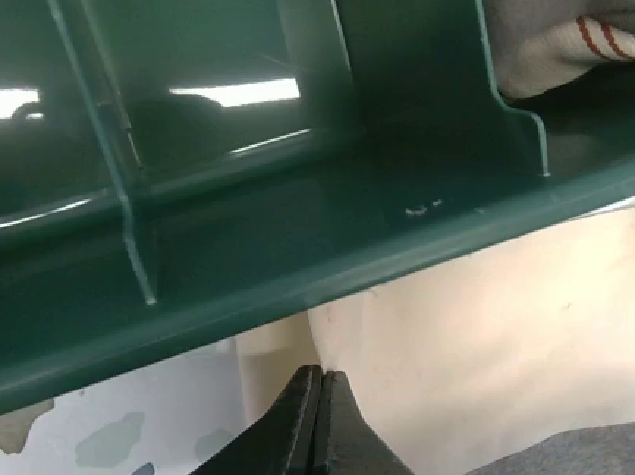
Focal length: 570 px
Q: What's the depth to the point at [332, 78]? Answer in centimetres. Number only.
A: 15.0
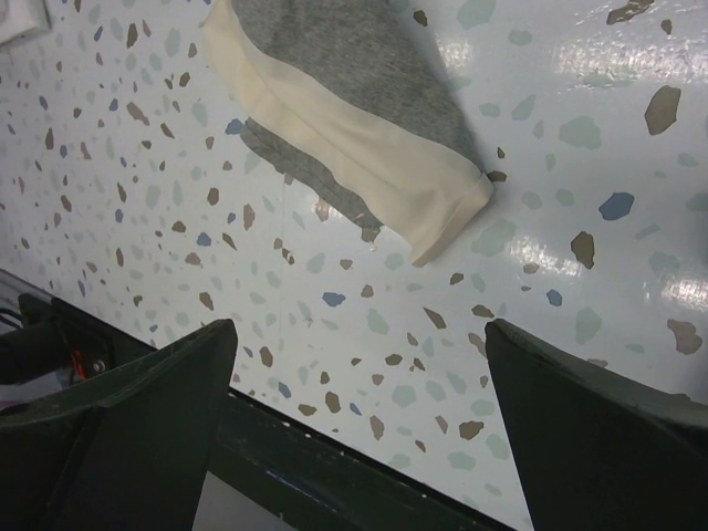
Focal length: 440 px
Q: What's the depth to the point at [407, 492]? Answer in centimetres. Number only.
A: 32.9
